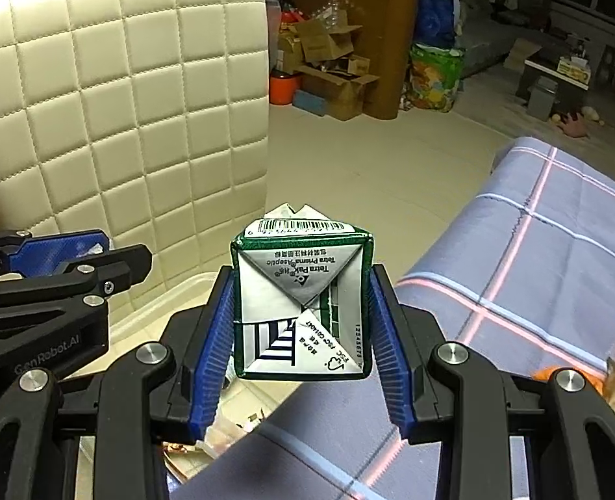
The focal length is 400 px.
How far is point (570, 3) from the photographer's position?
3.900m

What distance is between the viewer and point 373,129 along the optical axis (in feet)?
7.284

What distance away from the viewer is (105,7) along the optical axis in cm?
32.1

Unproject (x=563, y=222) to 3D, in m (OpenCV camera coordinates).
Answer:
(0.283, -0.019, 0.378)

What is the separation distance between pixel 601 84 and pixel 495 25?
1.813 meters

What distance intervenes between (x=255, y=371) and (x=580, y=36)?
20.637ft

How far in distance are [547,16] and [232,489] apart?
246.61 inches

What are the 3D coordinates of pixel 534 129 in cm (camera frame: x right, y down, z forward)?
(171.8, -83.5, 255.9)

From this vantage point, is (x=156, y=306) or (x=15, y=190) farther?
(x=156, y=306)

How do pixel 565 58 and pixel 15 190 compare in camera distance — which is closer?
pixel 15 190

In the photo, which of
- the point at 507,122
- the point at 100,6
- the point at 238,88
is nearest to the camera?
the point at 100,6

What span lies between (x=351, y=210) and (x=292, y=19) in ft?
4.267

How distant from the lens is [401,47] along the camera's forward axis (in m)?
2.045

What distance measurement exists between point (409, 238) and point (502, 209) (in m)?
1.179

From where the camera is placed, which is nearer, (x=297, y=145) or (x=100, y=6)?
(x=100, y=6)

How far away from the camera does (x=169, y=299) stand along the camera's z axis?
45.2cm

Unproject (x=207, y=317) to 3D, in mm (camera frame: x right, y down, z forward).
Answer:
(-24, 17, 93)

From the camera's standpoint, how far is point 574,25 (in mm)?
4043

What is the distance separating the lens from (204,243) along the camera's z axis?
23.65 inches

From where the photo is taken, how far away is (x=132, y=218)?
0.476 m

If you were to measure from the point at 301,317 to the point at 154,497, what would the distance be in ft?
0.234

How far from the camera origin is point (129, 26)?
13.78 inches

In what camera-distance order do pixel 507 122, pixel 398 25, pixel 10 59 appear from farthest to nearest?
pixel 507 122 → pixel 398 25 → pixel 10 59
